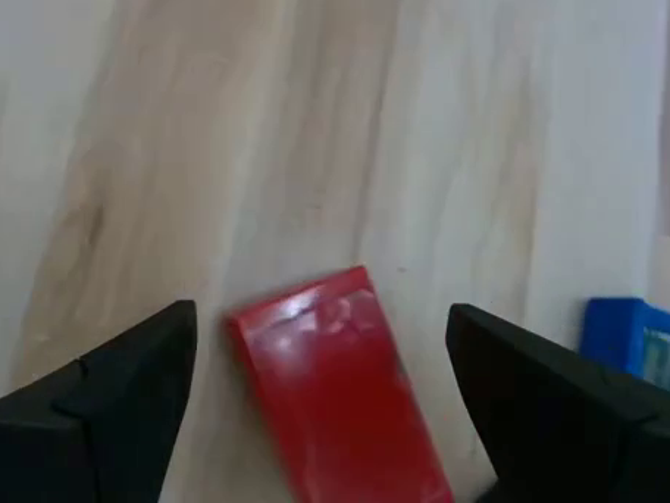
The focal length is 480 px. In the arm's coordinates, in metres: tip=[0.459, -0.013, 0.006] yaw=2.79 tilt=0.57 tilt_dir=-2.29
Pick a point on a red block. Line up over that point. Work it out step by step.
Red block: pixel (334, 378)
Spot straight below the gripper: (321, 321)
Error right in the image ≈ 0.003 m
Error up in the image ≈ -0.014 m
Image right, in the arm's axes = (cos(yaw), sin(yaw)) = (cos(2.79), sin(2.79)) = (-0.939, 0.344)
Image up, in the arm's axes = (-sin(yaw), cos(yaw)) = (-0.344, -0.939)
Move = error right × image right + error up × image up = 0.003 × (-0.939, 0.344) + (-0.014) × (-0.344, -0.939) = (0.002, 0.014) m
Goal = tip + move = (0.459, -0.013) + (0.002, 0.014) = (0.461, 0.001) m
Distance to move = √(0.002² + 0.014²) = 0.014 m
Lined up before the move (within 0.02 m)? 0.014 < 0.02, so yes
